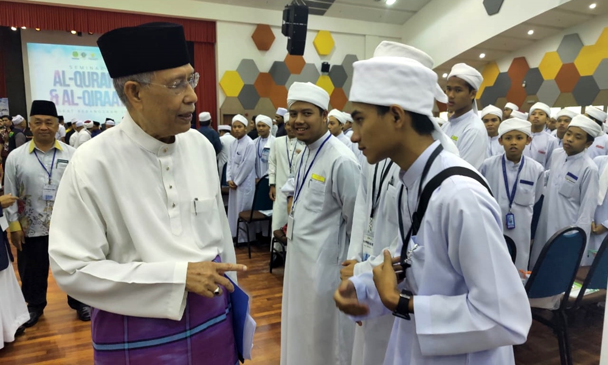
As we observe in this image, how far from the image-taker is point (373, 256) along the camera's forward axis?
5.58ft

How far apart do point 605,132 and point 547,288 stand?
4.94m

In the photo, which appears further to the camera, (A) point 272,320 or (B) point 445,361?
(A) point 272,320

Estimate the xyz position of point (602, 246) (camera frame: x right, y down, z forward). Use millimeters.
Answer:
(1791, 385, 2371)

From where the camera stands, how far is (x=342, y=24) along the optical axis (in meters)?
12.6

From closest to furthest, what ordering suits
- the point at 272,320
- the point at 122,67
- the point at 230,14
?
1. the point at 122,67
2. the point at 272,320
3. the point at 230,14

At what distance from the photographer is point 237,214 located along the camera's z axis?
604cm

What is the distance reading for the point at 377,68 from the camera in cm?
120

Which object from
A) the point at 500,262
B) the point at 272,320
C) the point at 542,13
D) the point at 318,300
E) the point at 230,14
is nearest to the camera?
the point at 500,262

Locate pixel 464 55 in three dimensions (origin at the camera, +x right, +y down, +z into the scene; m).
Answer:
(4.69, -3.71, 11.55)

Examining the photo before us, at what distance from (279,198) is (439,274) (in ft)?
11.6

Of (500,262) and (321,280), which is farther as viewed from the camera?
(321,280)

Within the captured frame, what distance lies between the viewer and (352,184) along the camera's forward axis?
7.59 ft

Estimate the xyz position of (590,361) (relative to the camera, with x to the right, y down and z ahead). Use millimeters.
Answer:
(1969, 1232, 2717)

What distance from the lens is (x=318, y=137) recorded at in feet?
8.18

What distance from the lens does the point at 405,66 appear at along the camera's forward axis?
117 centimetres

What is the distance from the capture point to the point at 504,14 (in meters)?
9.98

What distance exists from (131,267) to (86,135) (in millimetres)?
9276

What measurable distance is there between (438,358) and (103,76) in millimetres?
12845

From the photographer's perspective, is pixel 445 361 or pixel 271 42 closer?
pixel 445 361

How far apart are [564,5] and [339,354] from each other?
9.67 meters

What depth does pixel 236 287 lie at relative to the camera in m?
1.46

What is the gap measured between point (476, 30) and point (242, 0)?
6.52 m
